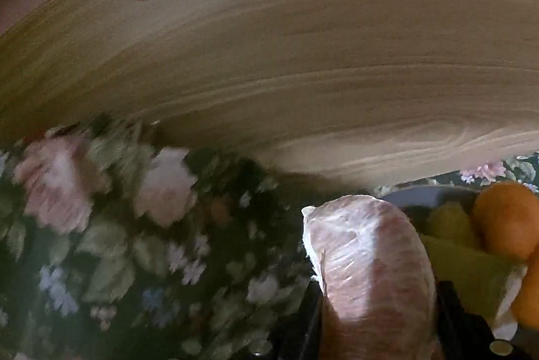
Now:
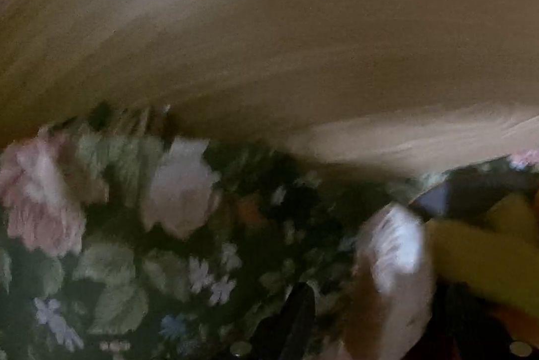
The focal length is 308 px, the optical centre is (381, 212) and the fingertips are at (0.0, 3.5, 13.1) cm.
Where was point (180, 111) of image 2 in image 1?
[168, 125]
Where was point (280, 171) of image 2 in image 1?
[246, 177]
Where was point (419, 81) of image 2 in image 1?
[374, 103]
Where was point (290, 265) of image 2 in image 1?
[252, 258]
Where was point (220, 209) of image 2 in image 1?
[196, 206]
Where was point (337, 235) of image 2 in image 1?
[295, 238]
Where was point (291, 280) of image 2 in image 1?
[254, 273]
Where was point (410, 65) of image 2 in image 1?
[370, 88]
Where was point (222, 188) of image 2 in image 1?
[198, 189]
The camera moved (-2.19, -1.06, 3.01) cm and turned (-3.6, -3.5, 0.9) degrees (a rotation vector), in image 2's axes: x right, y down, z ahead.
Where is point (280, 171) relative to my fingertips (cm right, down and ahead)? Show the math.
Match in image 1: (246, 177)
Lens distortion: too large to triangulate
Depth ≈ 16.4 cm
Right of the camera ≈ -5.6 cm
Down from the camera ≈ -2.3 cm
Offset = (right, down, depth) − fingertips = (-5.6, -2.3, 16.4) − (0.0, 3.5, 13.1) = (-5.6, -5.8, 3.3) cm
Would the fingertips close on that exact spot? no
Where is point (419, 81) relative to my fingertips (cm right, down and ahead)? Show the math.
Match in image 1: (374, 103)
Lens distortion: too large to triangulate
Depth ≈ 22.2 cm
Right of the camera ≈ 2.9 cm
Down from the camera ≈ -10.1 cm
Offset = (right, down, depth) − fingertips = (2.9, -10.1, 22.2) − (0.0, 3.5, 13.1) = (2.9, -13.6, 9.1) cm
Would the fingertips close on that exact spot? no
